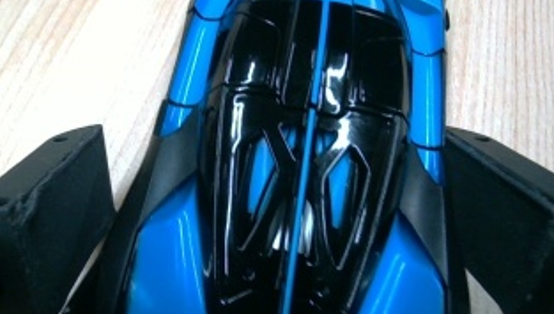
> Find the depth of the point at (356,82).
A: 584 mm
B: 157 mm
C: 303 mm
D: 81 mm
D
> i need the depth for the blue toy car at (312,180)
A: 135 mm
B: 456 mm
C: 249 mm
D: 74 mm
D
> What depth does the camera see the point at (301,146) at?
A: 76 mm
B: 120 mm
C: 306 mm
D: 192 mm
A
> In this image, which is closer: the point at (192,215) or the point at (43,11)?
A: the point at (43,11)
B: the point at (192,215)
B
